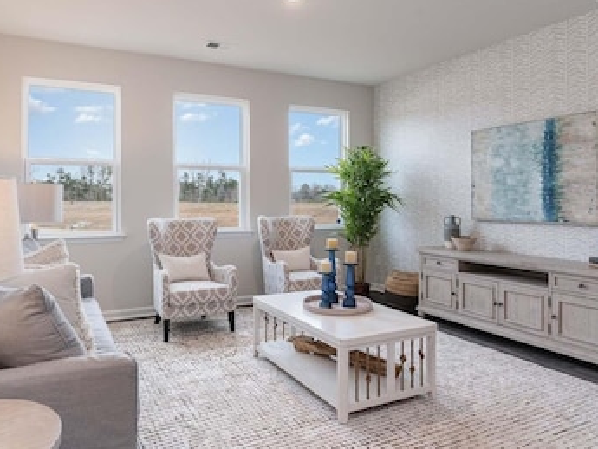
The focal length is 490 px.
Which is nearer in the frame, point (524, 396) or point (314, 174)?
point (524, 396)

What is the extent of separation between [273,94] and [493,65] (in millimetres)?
2347

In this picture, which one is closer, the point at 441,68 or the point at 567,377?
the point at 567,377

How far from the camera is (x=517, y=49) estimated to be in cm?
408

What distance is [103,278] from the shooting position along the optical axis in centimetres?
487

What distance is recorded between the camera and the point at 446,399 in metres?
2.58

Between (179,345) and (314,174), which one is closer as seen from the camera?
(179,345)

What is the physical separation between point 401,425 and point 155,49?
159 inches

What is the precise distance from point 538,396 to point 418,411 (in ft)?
2.44

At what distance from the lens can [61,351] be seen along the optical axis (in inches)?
63.2

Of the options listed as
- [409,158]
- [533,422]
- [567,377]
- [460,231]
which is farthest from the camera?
[409,158]

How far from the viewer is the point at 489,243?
436 centimetres

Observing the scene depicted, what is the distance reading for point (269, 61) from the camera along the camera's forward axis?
5.09m

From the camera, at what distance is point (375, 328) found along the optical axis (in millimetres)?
2553

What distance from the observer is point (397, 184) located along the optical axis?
5.63 m

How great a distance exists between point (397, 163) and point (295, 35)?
79.6 inches

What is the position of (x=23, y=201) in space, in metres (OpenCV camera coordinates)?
(-1.71, -0.13, 3.36)

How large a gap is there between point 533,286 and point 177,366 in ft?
8.40

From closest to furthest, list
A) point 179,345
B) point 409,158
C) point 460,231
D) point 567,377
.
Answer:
point 567,377 → point 179,345 → point 460,231 → point 409,158

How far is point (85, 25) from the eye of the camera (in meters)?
4.24

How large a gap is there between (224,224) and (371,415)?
3.32m

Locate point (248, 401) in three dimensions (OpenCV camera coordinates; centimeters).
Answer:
(-26, 97, 270)

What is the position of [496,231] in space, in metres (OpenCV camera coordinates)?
(1.82, 0.06, 4.29)
